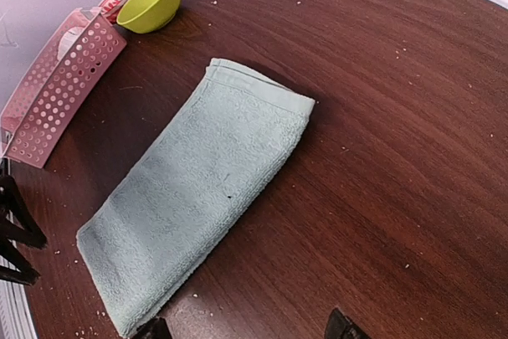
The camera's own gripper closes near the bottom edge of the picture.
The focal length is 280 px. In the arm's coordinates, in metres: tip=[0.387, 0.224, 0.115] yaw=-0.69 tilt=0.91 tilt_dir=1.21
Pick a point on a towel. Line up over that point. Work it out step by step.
Towel: pixel (237, 129)
Going straight down, the gripper lands at: (306, 317)
Offset right in the image ≈ -0.042 m
Offset up in the image ≈ 0.151 m
Image right, in the arm's axes = (cos(yaw), sin(yaw)) = (cos(-0.69), sin(-0.69)) = (0.771, -0.637)
Image up, in the arm's axes = (-sin(yaw), cos(yaw)) = (0.637, 0.771)
Move = offset right × image right + offset up × image up = -0.042 × (0.771, -0.637) + 0.151 × (0.637, 0.771) = (0.064, 0.143) m
Goal = tip + move = (0.387, 0.224) + (0.064, 0.143) = (0.451, 0.367) m
Length of the move = √(0.064² + 0.143²) = 0.157 m
Lined up already (within 0.02 m)? 0.157 ≥ 0.02, so no
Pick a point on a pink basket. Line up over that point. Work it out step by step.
Pink basket: pixel (54, 86)
Going straight down, the gripper lands at: (306, 317)
Offset right in the image ≈ -0.332 m
Offset up in the image ≈ 0.299 m
Image right, in the arm's axes = (cos(yaw), sin(yaw)) = (cos(-0.69), sin(-0.69)) = (0.771, -0.637)
Image up, in the arm's axes = (-sin(yaw), cos(yaw)) = (0.637, 0.771)
Move = offset right × image right + offset up × image up = -0.332 × (0.771, -0.637) + 0.299 × (0.637, 0.771) = (-0.066, 0.442) m
Goal = tip + move = (0.387, 0.224) + (-0.066, 0.442) = (0.321, 0.666) m
Length of the move = √((-0.066)² + 0.442²) = 0.447 m
Lined up already (within 0.02 m)? 0.447 ≥ 0.02, so no
